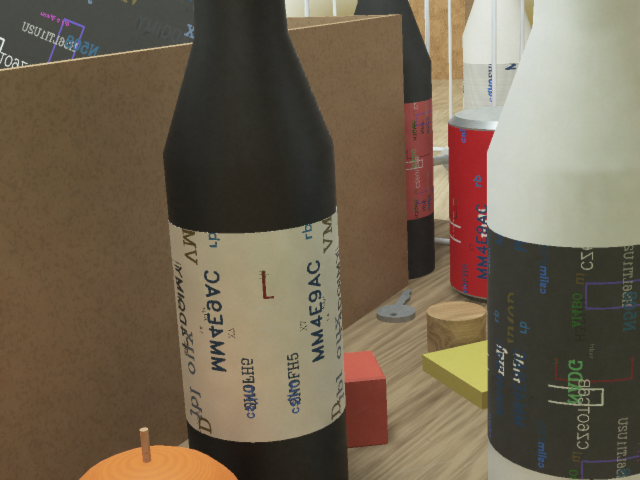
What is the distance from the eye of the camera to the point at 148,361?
41.1 centimetres

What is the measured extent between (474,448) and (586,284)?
14.6cm

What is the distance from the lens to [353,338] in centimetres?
55.1

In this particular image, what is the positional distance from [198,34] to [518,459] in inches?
6.85

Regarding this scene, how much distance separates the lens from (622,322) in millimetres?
297

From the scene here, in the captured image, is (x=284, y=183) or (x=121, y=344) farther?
(x=121, y=344)

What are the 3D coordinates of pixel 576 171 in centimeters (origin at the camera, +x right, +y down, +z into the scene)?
(7.4, -2.0, 28.6)

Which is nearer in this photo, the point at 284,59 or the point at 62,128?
the point at 284,59

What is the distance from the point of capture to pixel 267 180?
32.3cm

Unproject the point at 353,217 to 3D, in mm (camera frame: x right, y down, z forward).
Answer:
(19, -13, 563)

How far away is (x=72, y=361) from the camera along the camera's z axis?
37.1 centimetres

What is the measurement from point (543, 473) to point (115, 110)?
0.204 meters

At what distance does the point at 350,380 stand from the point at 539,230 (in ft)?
0.476

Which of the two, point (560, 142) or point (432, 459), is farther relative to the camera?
point (432, 459)

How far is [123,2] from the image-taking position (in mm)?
503

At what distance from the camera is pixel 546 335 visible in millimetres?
302

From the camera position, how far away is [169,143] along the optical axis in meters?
0.337

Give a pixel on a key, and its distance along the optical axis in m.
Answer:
(397, 310), 0.582 m
